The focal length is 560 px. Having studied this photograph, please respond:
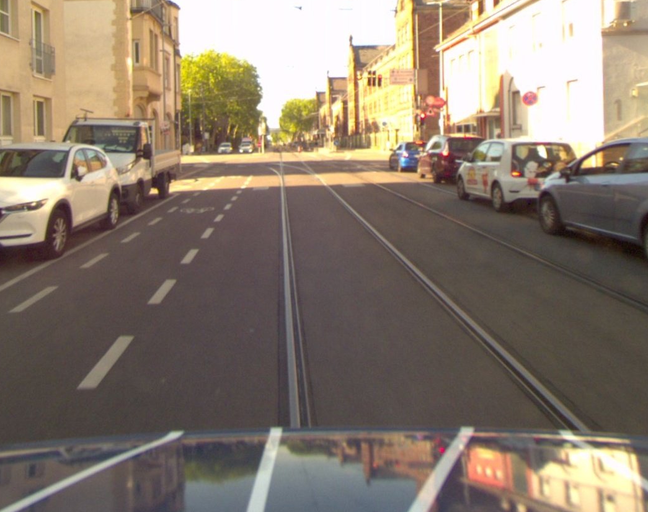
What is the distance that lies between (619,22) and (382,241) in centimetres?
1589

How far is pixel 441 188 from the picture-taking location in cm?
1727

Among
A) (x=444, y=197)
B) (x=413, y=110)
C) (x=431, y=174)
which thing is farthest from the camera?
(x=413, y=110)

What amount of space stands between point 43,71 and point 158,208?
5.64 metres

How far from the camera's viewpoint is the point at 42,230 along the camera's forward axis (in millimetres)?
7337

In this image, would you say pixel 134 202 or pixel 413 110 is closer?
pixel 134 202

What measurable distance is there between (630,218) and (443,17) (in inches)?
2605

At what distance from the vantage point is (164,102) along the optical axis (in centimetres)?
3289

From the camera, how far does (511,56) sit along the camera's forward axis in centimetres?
2709

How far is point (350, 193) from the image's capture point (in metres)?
16.4

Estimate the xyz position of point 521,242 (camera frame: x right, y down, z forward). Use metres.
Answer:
(2.90, -0.26, 8.86)

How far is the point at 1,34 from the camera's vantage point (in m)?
13.6

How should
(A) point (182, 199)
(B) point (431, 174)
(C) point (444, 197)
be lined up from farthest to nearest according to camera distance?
(B) point (431, 174), (A) point (182, 199), (C) point (444, 197)

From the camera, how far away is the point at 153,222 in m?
12.1

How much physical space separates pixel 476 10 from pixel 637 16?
16.6 metres

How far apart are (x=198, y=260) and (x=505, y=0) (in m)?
27.5

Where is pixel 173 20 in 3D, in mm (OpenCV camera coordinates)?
(-10351, -15942, 35551)

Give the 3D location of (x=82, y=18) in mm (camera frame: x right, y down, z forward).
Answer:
(-10817, -10414, 22868)

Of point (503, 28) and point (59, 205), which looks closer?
point (59, 205)

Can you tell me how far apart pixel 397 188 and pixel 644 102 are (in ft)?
32.5

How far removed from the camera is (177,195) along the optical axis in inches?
698

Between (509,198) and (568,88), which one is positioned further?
(568,88)

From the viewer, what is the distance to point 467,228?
10131mm
